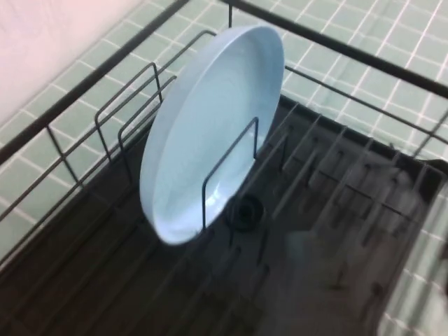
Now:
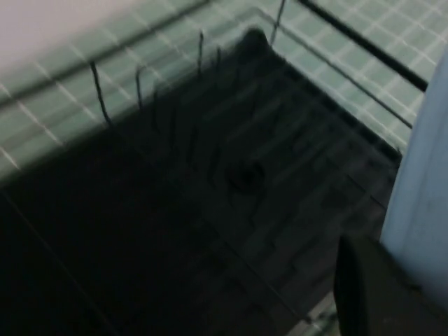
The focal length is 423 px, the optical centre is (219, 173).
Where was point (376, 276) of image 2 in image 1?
on the gripper
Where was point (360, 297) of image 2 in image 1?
on the gripper
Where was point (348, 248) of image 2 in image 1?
on the gripper
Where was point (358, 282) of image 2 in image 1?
on the gripper
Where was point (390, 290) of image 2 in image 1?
on the gripper
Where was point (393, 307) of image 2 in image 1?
on the gripper
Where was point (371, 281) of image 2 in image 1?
on the gripper
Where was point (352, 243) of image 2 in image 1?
on the gripper
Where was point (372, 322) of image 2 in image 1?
on the gripper
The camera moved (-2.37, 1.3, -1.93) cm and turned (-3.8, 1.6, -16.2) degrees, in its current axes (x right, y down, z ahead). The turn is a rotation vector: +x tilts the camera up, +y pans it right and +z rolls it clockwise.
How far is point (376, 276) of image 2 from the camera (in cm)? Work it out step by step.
Match in image 1: it moves with the camera, so can't triangulate
Depth ≈ 8.7 cm
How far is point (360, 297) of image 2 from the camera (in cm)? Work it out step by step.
Match in image 1: it moves with the camera, so can't triangulate
Depth ≈ 8.0 cm
